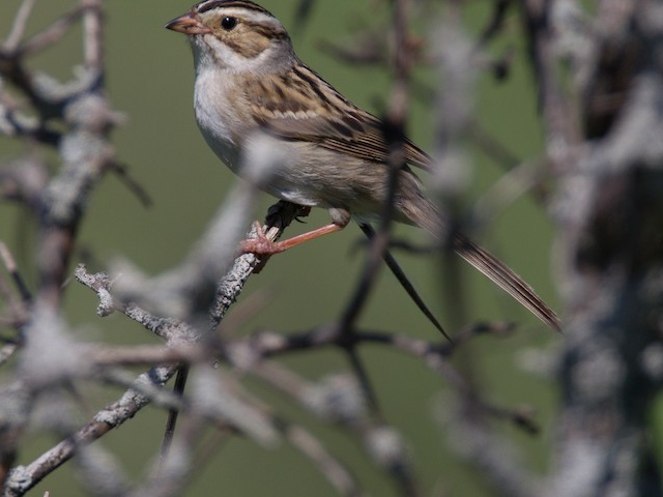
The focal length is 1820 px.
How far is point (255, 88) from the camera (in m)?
0.481
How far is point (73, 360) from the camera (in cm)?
24.2
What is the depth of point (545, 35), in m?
0.244
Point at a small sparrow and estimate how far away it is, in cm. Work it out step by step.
Location: (308, 136)
Opposite edges: (173, 20), (557, 325)
Apparent size = sqrt((557 - 173)**2 + (325 - 20)**2) = 490 px
Real size ~ 12.8 cm
Distance from the camera = focal length * real size / apparent size = 1820 * 12.8 / 490 = 47.5 cm
